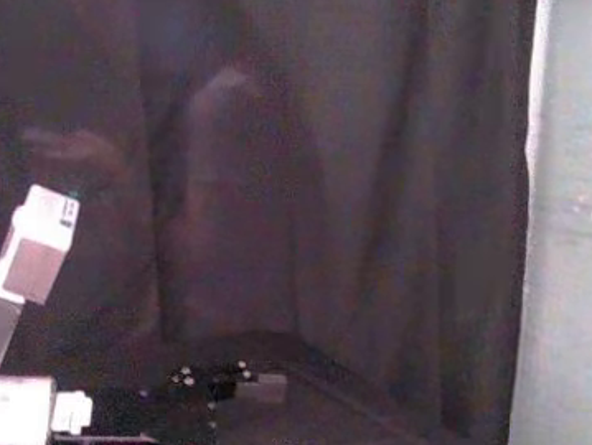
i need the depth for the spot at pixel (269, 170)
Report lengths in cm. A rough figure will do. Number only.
87

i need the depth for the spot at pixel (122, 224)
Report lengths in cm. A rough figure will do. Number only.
82

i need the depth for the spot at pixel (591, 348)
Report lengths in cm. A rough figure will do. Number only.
84

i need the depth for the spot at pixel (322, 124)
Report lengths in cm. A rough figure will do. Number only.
87

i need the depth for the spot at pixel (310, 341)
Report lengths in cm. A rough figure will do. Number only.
93

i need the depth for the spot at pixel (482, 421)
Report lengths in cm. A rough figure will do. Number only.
92

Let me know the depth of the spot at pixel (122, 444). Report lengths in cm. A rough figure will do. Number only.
37

